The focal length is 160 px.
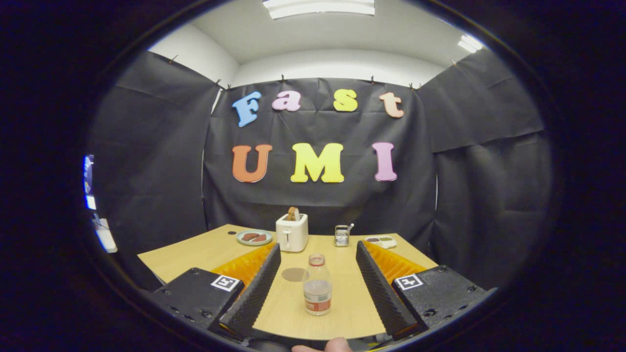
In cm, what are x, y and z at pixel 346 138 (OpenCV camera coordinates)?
(20.0, -34.5, 104.7)

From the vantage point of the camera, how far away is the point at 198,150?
42.25 inches

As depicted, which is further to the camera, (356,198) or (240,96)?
(240,96)

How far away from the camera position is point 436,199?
3.047 ft

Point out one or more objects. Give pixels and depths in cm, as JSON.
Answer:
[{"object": "bottle", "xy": [317, 291], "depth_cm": 25.1}, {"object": "coaster", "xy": [293, 274], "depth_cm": 46.5}, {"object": "pale wooden table", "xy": [195, 254], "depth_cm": 49.7}, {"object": "boxy white toaster", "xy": [292, 232], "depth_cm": 63.6}, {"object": "flat white tray", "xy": [381, 241], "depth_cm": 69.5}, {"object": "small metal holder", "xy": [342, 235], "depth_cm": 73.4}]

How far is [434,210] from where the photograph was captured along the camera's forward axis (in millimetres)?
933

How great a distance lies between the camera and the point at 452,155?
0.76m

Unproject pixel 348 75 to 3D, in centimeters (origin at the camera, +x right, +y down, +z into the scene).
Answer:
(29.5, -116.0, 116.7)

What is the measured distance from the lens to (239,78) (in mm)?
1369

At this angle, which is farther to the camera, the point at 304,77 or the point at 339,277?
the point at 304,77

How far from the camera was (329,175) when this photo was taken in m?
1.02

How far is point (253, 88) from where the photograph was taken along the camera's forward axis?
1.18m

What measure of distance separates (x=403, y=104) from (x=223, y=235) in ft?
5.43

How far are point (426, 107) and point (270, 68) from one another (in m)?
1.69

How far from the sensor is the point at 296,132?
3.534 feet

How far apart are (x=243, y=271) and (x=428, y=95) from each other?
1547 millimetres

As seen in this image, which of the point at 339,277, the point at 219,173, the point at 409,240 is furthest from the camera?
the point at 219,173

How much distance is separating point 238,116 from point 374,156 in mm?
1166
